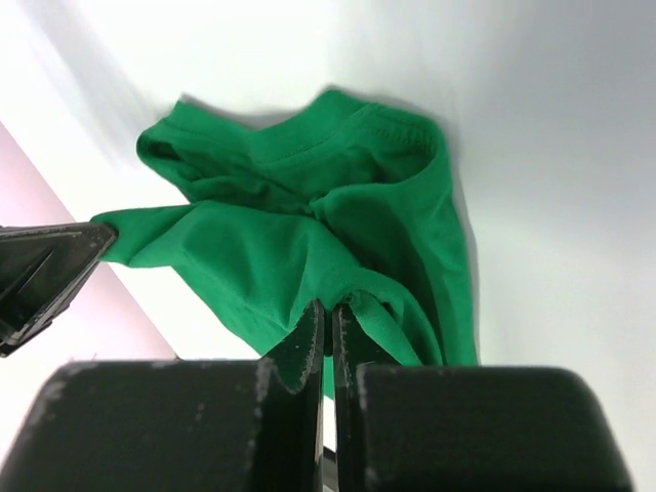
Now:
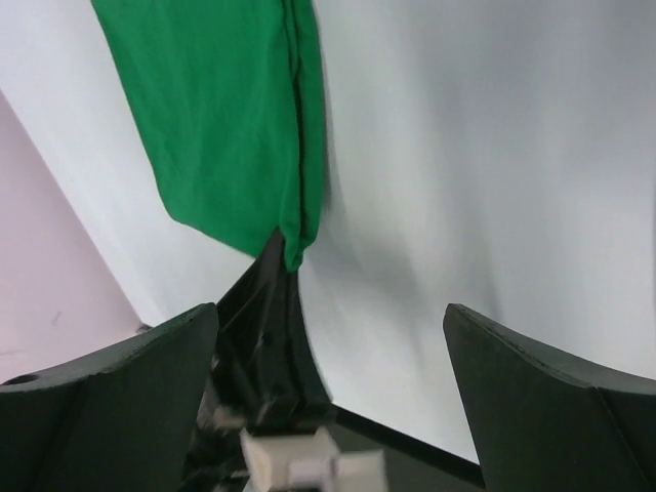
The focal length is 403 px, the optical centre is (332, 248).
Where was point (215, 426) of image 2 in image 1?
out of view
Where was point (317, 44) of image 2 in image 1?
[462, 241]
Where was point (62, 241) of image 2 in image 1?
[98, 287]
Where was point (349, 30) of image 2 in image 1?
[515, 238]
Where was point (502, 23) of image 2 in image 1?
out of view
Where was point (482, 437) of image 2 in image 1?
on the gripper
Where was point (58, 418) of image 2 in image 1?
on the gripper
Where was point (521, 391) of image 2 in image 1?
on the gripper
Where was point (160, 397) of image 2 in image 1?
on the gripper
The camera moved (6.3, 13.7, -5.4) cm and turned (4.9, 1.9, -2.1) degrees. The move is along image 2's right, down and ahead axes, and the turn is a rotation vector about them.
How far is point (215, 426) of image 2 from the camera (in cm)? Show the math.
In image 1: out of view, so can't triangulate
Depth ≈ 26.7 cm
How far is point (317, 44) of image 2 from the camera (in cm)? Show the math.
In image 1: (462, 241)
Lens distortion: small
With the camera's turn undone = (462, 241) rotated by (-4.9, -1.9, 2.1) degrees = (447, 280)
Parallax in y = 280 − 44 = 236 px
Pixels from centre = 280 − 248 = 32 px
Depth = (focal length × move down − pixels from centre × move ahead) / parallax = (403 × 13.7 − 32 × (-5.4)) / 236 = (5521.1 − (-172.8)) / 236 = 5693.9 / 236 = 24.1 cm
